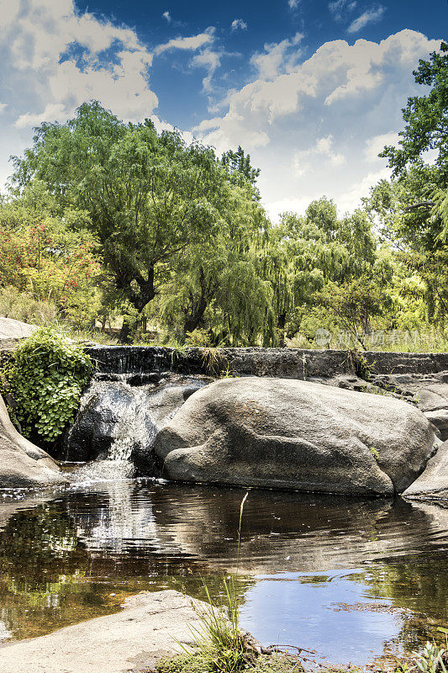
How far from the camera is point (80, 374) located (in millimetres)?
10180

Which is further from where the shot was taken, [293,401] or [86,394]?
[86,394]

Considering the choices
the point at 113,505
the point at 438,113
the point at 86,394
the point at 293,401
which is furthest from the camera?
the point at 438,113

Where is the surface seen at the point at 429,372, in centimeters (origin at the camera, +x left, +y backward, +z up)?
(-496, -1234, -86)

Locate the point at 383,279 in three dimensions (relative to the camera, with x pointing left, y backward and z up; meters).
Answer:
(-8.91, -28.47, 3.17)

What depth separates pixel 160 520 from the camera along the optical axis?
527 centimetres

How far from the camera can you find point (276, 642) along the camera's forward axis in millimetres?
2402

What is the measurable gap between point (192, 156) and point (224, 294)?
6805mm

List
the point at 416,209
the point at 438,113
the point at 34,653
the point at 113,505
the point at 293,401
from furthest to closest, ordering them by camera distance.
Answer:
1. the point at 416,209
2. the point at 438,113
3. the point at 293,401
4. the point at 113,505
5. the point at 34,653

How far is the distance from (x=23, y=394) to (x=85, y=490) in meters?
3.38

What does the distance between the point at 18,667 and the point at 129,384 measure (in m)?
8.67

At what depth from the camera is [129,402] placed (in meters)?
9.73

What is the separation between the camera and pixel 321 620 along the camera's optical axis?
106 inches

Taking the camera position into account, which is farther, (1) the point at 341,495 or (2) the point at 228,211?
(2) the point at 228,211

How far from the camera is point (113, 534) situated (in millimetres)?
4691

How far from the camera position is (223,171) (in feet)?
74.9

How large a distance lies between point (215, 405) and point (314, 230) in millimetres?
23650

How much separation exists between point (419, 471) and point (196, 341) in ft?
42.2

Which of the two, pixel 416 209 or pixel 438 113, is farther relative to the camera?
pixel 416 209

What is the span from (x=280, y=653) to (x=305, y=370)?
31.1 ft

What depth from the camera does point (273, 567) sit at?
3.73 metres

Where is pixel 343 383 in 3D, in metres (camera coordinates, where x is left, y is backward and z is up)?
(-2.68, -11.44, -1.05)

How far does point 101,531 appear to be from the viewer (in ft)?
15.8
